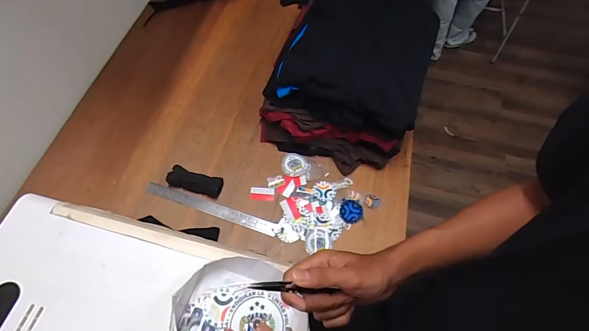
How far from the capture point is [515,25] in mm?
2130

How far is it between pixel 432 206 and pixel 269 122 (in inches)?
45.10

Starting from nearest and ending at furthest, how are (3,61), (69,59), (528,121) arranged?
(3,61)
(69,59)
(528,121)

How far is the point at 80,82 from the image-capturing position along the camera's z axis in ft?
2.950

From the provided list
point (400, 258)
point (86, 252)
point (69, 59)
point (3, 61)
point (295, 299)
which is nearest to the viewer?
point (295, 299)

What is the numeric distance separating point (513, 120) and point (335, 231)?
1705 millimetres

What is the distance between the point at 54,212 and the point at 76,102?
449 mm

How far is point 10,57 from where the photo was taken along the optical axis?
0.765 meters

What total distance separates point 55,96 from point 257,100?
51.8 cm

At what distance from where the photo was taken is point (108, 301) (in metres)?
0.524

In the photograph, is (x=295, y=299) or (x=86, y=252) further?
(x=86, y=252)

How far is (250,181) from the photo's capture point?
81.8 centimetres

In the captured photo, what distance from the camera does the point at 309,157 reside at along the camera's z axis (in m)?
0.846

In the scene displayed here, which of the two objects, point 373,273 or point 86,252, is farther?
point 86,252

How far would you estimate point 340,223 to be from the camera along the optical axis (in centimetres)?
76.8

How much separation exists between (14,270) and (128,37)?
0.737 meters

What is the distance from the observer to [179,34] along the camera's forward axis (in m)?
1.029

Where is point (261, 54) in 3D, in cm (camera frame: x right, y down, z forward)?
(-10.7, -35.5, 106.9)

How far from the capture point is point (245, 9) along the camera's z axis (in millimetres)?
1086

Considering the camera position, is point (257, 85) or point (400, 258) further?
point (257, 85)

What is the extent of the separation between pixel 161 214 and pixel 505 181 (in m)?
1.691

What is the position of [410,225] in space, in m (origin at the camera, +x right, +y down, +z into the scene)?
(0.538, 0.280, 1.552)

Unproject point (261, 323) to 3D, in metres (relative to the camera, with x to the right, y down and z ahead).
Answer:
(-0.032, 0.152, 0.323)
